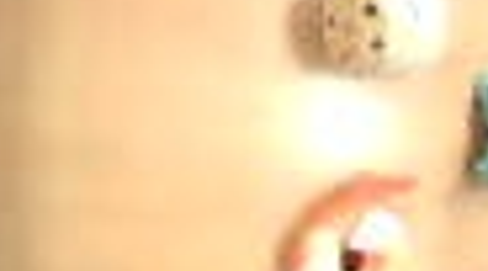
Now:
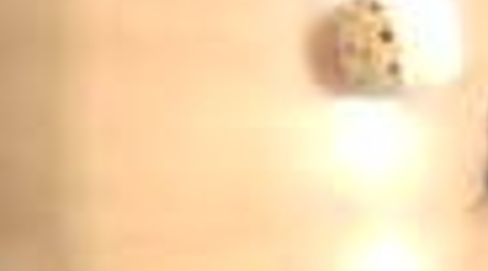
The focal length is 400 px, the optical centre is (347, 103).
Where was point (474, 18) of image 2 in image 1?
[459, 4]
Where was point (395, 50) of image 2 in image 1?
[379, 26]
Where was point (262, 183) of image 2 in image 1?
[237, 158]
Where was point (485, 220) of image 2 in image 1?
[461, 208]
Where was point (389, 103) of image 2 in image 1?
[370, 83]
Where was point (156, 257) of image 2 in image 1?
[123, 231]
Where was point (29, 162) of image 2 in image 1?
out of view
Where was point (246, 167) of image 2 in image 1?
[221, 140]
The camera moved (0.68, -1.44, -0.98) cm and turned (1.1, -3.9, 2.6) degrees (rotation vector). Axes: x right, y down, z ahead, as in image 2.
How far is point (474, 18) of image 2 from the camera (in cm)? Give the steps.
Match in image 1: (459, 4)
Lens distortion: too large to triangulate
Depth by eye ≈ 47.2 cm
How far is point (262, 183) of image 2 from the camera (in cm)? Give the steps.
Match in image 1: (237, 158)
Lens distortion: small
Without the rotation = (237, 158) rotated by (-1.1, 3.9, -2.6) degrees = (268, 169)
Shift in y = 169 − 183 = -14 px
Pixels from centre = 169 − 103 = 66 px
Depth = (focal length × move down − pixels from centre × move ahead) / shift = (400 × (-1.44) − 66 × (-0.98)) / (-14) = (-576 − (-64.68)) / (-14) = -511.32 / (-14) = 36.5 cm
